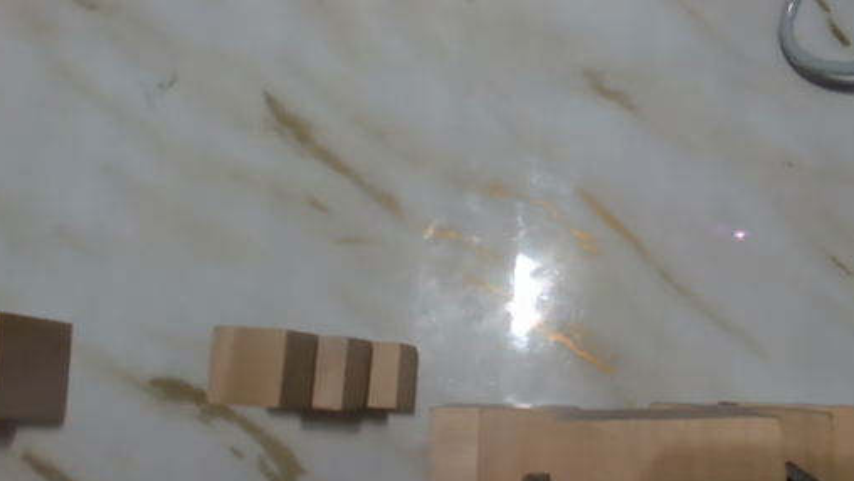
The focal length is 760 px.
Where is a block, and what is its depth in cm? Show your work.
Pixel: (24, 343)
Edges: (25, 317), (25, 421)
Apparent size = 421 - 317 = 104 px
Actual size ≈ 4.9 cm
Depth = focal length × actual size / apparent size = 760 × 4.9 / 104 = 35.8 cm
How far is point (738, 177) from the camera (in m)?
0.374
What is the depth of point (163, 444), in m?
0.380
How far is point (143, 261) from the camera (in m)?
0.392
